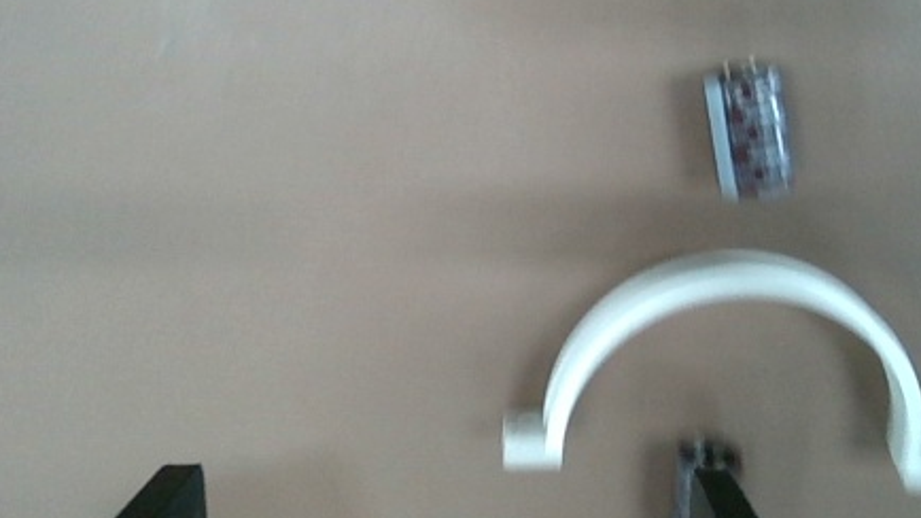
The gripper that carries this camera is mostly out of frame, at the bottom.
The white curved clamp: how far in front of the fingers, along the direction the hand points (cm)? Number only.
17.4
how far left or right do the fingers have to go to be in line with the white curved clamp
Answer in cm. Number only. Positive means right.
10.3
